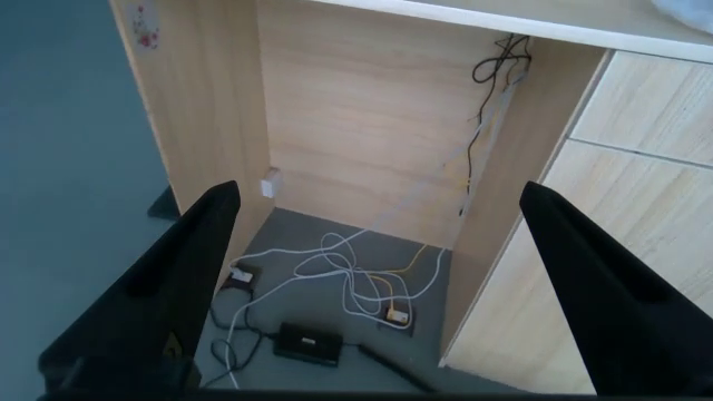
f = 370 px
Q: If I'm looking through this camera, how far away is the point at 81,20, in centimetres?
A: 243.5 cm.
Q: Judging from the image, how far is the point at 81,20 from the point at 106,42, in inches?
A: Roughly 15.1 in.
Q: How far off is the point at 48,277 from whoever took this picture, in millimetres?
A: Roughly 1249 mm.
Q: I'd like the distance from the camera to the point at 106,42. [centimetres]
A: Somewhere near 227.4 cm.
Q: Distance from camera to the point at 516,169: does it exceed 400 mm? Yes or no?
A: yes
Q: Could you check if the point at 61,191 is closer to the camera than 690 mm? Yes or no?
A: no
